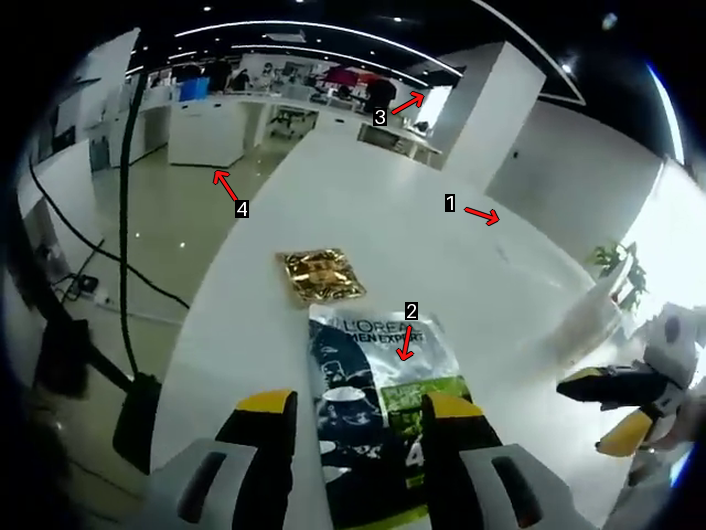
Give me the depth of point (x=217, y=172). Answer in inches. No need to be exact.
72 inches

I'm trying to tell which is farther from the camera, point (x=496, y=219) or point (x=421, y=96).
Point (x=421, y=96)

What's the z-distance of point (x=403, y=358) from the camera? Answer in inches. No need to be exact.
7 inches

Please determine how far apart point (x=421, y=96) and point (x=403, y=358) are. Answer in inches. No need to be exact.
245 inches

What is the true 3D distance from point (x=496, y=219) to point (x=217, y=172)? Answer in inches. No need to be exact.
96 inches

